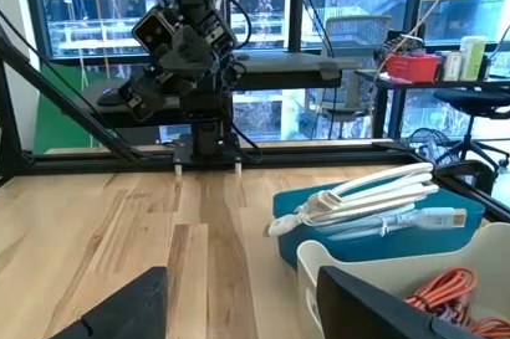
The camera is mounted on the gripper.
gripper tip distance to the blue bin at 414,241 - 292 mm.
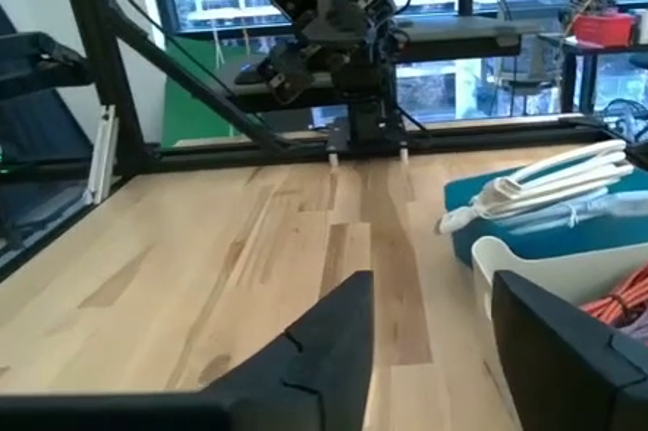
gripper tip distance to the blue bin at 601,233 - 286 mm.
